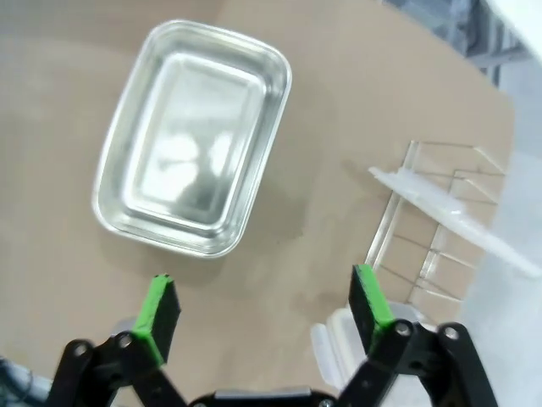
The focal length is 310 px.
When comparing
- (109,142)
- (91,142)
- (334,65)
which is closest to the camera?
(109,142)

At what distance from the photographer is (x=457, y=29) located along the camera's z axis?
4.311ft

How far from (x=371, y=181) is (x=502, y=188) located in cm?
25.1

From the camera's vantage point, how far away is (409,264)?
351 millimetres

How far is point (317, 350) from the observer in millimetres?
257

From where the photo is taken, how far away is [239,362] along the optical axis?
0.317 meters

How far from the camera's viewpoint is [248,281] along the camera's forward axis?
30.8cm

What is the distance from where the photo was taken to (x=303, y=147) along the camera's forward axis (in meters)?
0.306

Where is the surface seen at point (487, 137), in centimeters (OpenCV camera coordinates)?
(30.9, -10.4, 36.4)

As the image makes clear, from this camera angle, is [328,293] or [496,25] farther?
[496,25]

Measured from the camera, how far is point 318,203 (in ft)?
1.034

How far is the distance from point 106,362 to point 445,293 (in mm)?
420

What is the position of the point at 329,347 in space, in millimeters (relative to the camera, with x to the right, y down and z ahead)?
(50, 125, 256)

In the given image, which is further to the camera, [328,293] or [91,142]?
[328,293]

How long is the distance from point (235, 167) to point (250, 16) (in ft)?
0.537

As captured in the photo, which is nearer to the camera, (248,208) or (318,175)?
(248,208)

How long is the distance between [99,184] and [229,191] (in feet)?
0.401

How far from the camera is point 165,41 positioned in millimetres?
260

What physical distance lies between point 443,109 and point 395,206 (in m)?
0.146

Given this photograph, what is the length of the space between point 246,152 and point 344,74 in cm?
13.9

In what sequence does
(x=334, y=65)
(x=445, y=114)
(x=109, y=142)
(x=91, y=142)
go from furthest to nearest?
(x=445, y=114), (x=334, y=65), (x=91, y=142), (x=109, y=142)

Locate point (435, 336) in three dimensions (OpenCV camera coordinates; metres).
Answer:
(0.054, 0.042, 0.087)

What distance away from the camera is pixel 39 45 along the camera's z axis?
0.768 ft
